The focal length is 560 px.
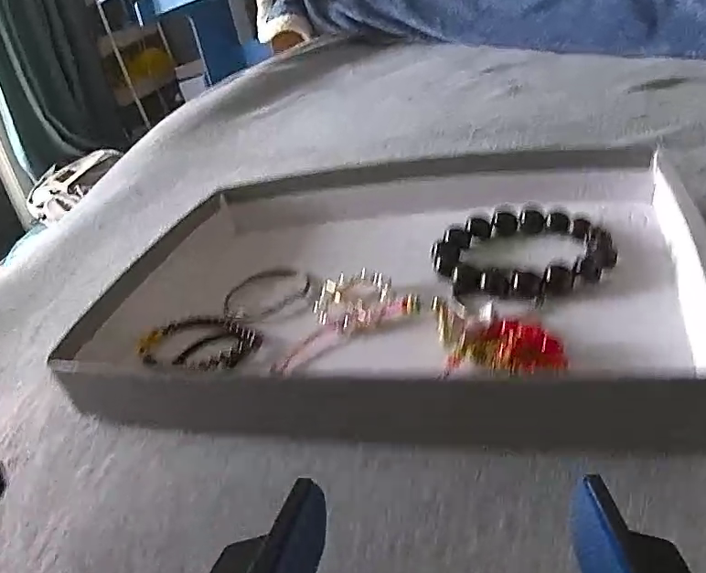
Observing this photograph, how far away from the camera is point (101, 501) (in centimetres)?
21.4

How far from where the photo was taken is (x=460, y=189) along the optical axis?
13.15 inches

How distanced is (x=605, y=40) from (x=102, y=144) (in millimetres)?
1840

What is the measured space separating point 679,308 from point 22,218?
7.488 feet

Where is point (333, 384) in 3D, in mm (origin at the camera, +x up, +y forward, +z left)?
(-32, 184, 7)

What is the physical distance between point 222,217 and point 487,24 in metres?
0.70

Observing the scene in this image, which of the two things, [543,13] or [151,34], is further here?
[151,34]

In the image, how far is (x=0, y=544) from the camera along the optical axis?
0.676 ft

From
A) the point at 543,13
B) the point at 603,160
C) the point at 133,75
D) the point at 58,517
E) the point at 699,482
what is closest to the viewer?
the point at 699,482

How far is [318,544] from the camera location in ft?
0.35

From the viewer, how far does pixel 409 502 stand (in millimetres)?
176

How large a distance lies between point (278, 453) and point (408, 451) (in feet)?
0.17

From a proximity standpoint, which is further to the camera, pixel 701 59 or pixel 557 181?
pixel 701 59

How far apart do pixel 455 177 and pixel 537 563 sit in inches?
9.41

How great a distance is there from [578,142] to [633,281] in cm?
21.1

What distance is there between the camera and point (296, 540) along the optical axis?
0.314ft

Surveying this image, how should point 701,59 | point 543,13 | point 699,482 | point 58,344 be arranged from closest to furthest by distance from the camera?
point 699,482 < point 58,344 < point 701,59 < point 543,13

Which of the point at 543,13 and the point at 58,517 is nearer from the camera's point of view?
the point at 58,517

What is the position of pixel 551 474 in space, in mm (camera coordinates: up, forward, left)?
(-61, 168, -64)

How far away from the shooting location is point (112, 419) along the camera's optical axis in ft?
0.84

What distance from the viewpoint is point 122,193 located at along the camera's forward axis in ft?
1.88

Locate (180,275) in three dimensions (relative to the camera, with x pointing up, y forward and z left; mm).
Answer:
(9, 348, 110)

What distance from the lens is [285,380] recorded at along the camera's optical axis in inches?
7.51
